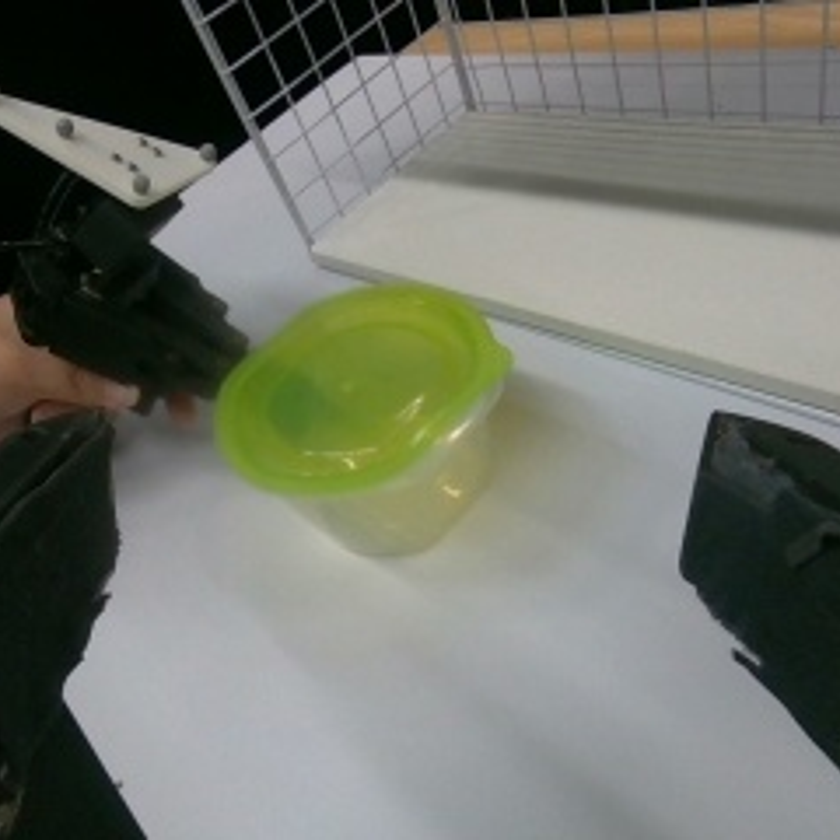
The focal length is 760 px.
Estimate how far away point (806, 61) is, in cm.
40.6
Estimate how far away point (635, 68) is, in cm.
47.2
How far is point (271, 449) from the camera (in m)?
0.278
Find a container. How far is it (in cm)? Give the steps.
Position in the image: (365, 411)
Edges: (273, 334), (484, 477)
Size in the image = √((484 − 273)² + (477 − 334)²) = 255 px
Actual size ≈ 10.3 cm
Depth = focal length × actual size ÷ size in the image = 760 × 10.3 ÷ 255 = 30.7 cm
